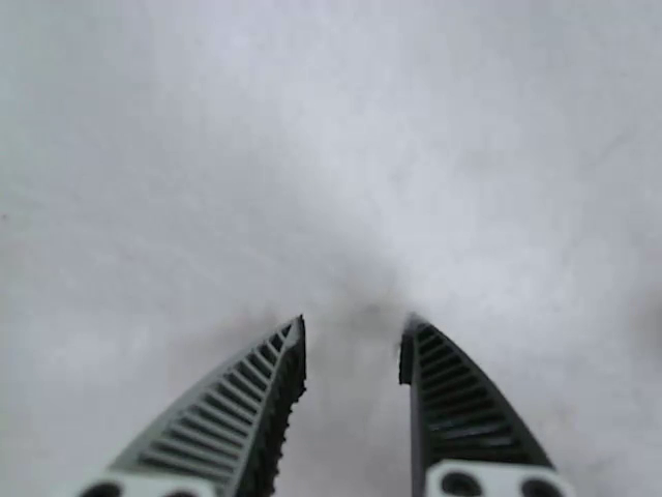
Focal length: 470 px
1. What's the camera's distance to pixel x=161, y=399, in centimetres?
11.7 centimetres
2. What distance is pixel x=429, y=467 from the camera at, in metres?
0.079 metres
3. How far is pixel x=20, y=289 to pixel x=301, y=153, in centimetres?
7.3 centimetres
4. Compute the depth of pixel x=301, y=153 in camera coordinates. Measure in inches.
4.1 inches
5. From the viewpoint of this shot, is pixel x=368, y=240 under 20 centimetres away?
Yes
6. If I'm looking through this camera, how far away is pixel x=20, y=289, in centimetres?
11.1 centimetres
